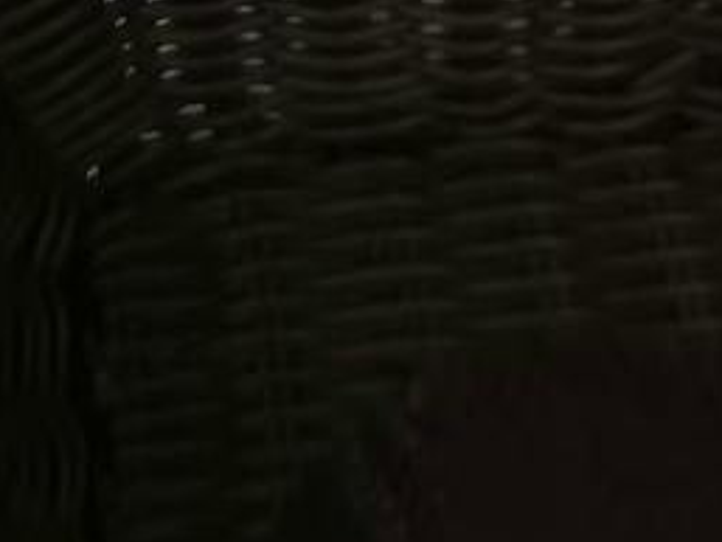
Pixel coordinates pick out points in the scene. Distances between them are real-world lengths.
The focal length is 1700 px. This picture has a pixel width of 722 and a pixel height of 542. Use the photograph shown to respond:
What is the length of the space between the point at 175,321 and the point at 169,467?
0.92 inches

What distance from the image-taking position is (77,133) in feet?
0.880

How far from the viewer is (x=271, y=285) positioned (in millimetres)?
268

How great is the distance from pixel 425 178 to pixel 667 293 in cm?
4.1

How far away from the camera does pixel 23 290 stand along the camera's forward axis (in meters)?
0.258

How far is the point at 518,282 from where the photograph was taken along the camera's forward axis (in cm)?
26.8

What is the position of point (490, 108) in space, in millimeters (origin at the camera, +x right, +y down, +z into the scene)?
(20, -26, 274)

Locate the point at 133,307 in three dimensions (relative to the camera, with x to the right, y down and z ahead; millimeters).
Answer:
(-36, 6, 267)

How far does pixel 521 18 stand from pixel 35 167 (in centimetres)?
7.8

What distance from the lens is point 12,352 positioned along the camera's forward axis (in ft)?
0.824

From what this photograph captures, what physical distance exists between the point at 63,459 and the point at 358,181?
0.065m

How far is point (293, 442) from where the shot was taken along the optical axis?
0.260m

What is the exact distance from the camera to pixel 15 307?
0.255 m

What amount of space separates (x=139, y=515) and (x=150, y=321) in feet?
0.101

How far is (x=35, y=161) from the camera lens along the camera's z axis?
264mm

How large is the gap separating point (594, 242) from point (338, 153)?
4.3cm

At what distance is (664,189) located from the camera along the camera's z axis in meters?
0.274

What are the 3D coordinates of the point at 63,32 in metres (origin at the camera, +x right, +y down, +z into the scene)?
(-0.045, -0.036, 0.256)
